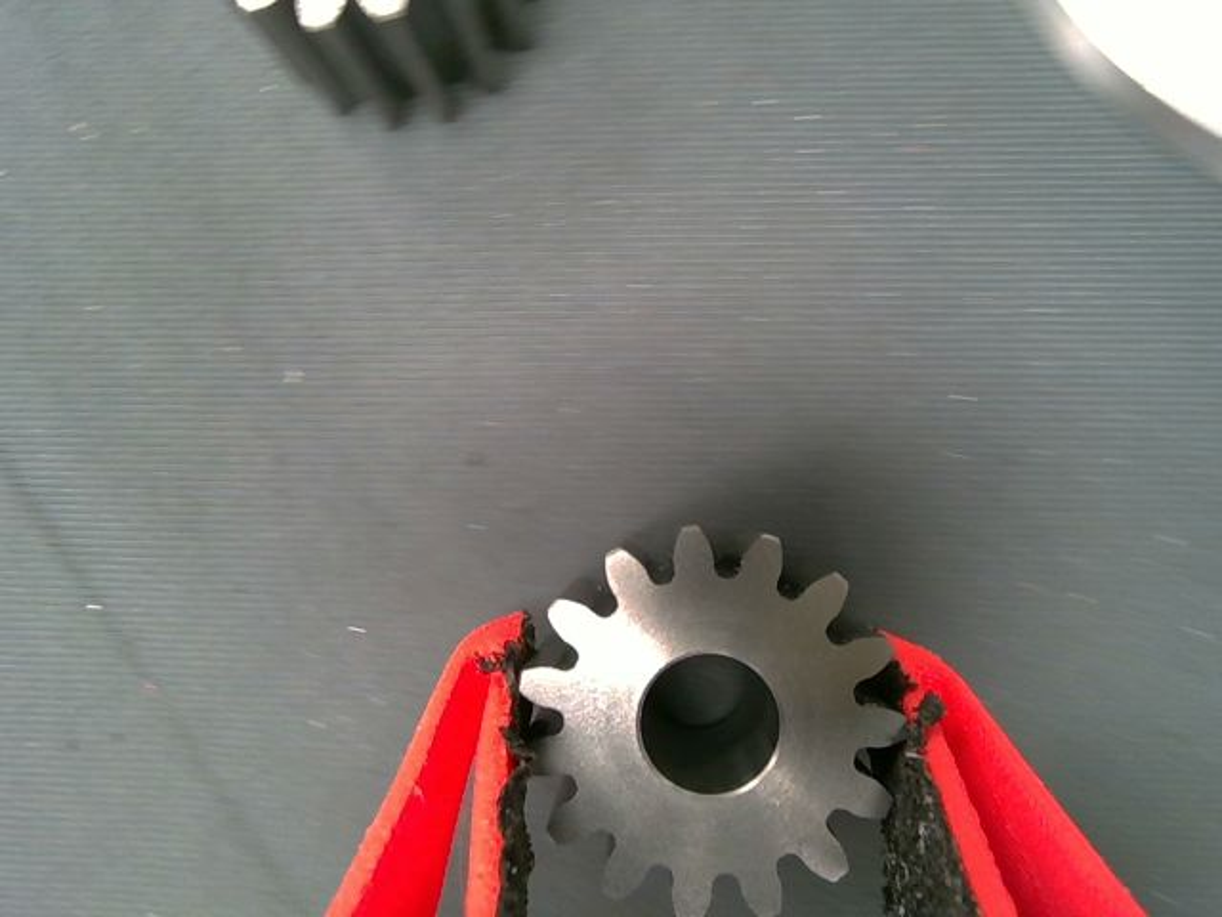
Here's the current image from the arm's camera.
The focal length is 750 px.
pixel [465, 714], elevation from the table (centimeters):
2
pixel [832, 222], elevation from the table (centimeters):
0
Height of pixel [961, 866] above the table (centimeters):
3
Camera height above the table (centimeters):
10
